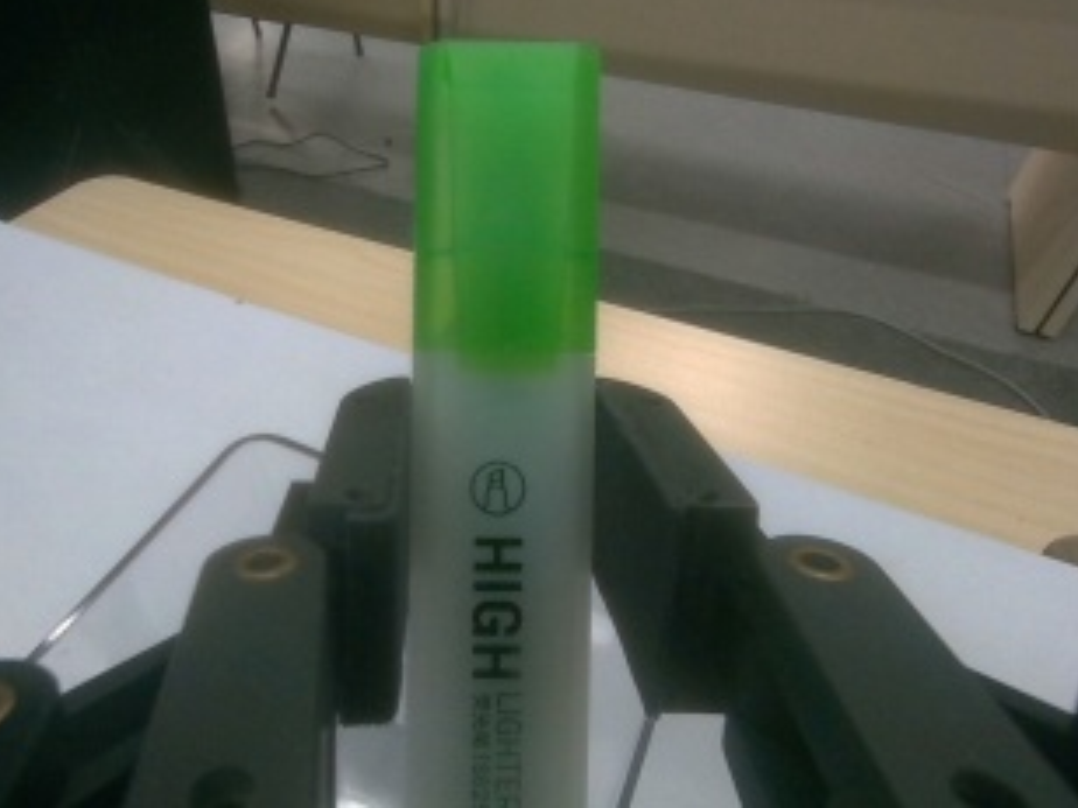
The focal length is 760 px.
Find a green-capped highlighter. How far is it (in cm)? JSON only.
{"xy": [509, 96], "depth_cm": 7.8}
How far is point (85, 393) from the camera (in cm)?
30.3
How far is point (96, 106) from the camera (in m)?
1.135
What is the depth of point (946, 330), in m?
1.397
